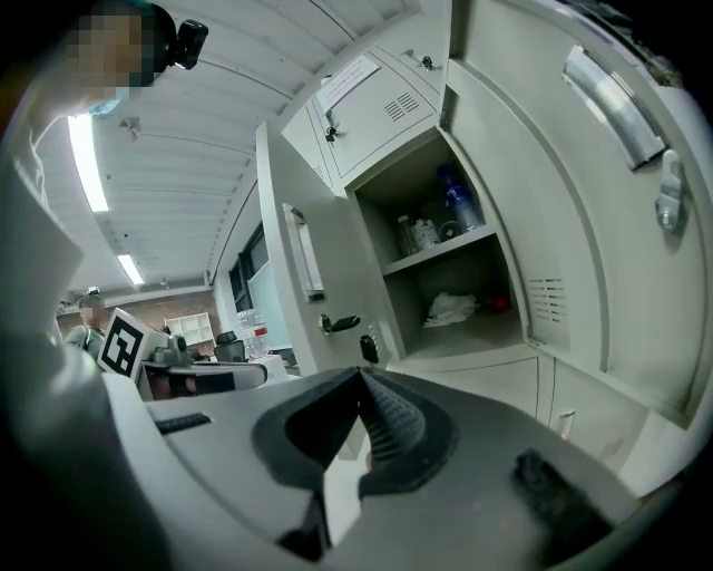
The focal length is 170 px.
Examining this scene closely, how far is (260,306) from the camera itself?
251.3cm

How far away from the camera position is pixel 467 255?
0.57m

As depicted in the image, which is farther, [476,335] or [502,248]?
[476,335]

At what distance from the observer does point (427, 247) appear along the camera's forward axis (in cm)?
45.8

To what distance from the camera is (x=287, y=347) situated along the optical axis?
210.1 cm

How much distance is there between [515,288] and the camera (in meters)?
0.21

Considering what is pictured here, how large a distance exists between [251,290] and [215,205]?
151.2cm

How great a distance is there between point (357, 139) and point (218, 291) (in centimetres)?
430.6

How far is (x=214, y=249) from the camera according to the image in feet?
9.18

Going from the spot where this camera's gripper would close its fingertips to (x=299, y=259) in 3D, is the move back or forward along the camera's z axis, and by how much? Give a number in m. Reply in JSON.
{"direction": "forward", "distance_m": 0.048}

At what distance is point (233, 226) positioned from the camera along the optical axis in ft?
7.05

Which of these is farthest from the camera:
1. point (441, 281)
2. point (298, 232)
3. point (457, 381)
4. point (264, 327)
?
point (264, 327)

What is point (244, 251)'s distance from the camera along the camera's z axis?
286.7cm

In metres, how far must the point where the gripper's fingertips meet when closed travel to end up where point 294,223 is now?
0.14

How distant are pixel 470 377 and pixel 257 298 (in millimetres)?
2965

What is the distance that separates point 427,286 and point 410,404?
26.30 inches

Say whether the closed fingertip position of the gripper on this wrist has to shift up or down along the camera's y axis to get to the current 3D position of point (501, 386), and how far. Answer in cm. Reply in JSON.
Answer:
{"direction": "down", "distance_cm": 13.3}

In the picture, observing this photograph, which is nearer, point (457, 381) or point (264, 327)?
point (457, 381)

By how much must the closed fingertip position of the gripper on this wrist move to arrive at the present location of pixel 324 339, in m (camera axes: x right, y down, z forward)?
(-0.025, 0.000, 0.045)

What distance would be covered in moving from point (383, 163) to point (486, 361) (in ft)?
1.45

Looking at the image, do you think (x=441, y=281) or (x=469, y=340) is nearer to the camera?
(x=469, y=340)

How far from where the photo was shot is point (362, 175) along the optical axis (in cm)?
34.9

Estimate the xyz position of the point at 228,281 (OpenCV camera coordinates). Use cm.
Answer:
(-295.2, -4.4, 327.9)

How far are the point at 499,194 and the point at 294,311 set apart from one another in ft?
1.05

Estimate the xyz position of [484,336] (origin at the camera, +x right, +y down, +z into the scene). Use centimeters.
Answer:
(26.2, 11.0, 29.5)

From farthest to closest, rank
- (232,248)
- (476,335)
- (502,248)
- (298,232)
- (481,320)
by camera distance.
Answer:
1. (232,248)
2. (481,320)
3. (476,335)
4. (502,248)
5. (298,232)

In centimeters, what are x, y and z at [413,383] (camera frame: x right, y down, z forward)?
(3.0, 5.3, 8.0)
